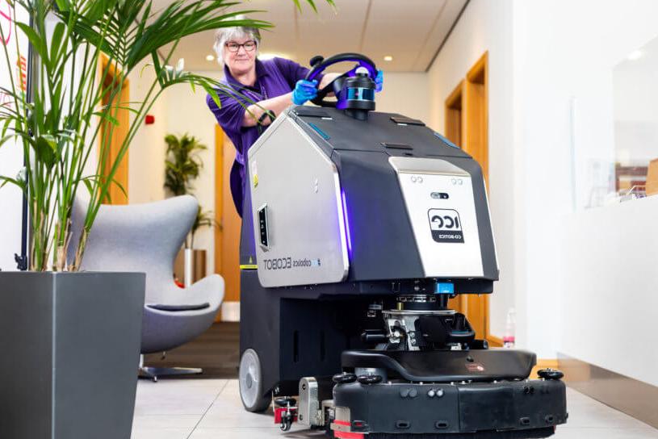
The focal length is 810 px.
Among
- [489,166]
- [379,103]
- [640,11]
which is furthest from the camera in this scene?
[379,103]

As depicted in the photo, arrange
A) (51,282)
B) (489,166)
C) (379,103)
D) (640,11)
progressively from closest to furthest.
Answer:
(51,282) < (640,11) < (489,166) < (379,103)

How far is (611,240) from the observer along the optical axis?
9.45 feet

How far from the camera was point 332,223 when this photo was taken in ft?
6.27

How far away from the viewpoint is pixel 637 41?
3139mm

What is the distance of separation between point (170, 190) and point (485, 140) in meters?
3.64

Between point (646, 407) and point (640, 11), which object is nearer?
point (646, 407)

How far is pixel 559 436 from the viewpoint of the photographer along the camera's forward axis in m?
2.26

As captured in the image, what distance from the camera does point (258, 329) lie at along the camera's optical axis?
255 centimetres

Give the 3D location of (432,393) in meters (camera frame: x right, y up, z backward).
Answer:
(0.23, -0.39, -1.79)

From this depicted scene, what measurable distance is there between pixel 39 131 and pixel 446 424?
1070 millimetres

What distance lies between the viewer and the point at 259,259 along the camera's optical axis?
245 cm

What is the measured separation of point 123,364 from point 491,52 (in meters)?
3.68

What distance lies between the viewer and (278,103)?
2748mm

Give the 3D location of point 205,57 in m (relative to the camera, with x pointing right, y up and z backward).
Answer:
(-1.15, 1.51, -7.55)

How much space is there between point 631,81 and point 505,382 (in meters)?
1.43

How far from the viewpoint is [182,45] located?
7.16 m

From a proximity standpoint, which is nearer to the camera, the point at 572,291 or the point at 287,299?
the point at 287,299

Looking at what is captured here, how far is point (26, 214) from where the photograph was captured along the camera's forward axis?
2.48 m

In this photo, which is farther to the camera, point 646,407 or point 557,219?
point 557,219

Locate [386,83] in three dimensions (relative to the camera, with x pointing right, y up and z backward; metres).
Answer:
(0.57, 1.36, -8.13)

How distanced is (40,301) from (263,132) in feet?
3.85

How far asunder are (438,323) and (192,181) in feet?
21.2
